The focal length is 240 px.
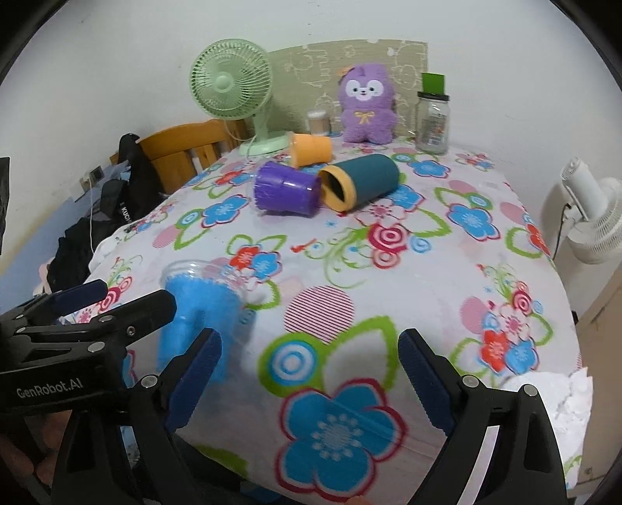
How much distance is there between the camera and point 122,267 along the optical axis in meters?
0.303

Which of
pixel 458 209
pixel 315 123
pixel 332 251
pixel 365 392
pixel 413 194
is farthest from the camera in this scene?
pixel 315 123

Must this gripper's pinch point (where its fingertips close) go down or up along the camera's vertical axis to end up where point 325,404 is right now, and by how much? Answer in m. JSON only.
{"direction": "down", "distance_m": 0.058}

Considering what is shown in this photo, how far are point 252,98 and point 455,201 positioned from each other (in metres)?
0.470

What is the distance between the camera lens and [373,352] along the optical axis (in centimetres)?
16.7

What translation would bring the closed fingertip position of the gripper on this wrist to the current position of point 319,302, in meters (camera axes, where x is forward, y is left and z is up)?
(0.079, -0.008, 0.004)

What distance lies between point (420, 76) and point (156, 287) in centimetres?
71.3

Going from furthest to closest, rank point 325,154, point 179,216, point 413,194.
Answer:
point 325,154 > point 179,216 > point 413,194

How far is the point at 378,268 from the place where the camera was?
22.6 centimetres

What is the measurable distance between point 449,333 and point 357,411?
0.095 meters

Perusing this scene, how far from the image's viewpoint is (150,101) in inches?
26.07

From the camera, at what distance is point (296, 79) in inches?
20.71

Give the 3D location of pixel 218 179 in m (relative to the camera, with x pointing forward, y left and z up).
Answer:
(0.475, 0.199, 0.190)

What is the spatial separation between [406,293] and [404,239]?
77mm

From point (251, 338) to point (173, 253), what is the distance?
0.647 ft

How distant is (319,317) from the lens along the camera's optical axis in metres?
0.198

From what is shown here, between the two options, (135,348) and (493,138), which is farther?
(493,138)

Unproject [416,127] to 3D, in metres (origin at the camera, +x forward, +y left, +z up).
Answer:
(0.426, -0.239, 0.308)

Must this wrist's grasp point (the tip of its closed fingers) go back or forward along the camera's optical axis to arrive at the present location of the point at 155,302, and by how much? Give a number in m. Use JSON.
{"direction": "back", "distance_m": 0.025}

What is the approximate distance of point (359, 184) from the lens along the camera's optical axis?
10.77 inches

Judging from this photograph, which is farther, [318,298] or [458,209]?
[458,209]

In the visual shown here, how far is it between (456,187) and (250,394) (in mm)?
399

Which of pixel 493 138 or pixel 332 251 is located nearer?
pixel 332 251

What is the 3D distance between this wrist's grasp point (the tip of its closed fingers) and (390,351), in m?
0.076

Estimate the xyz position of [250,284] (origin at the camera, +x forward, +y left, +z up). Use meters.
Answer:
(0.237, 0.059, -0.019)

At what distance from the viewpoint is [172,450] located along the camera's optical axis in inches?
1.55

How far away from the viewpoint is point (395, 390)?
143mm
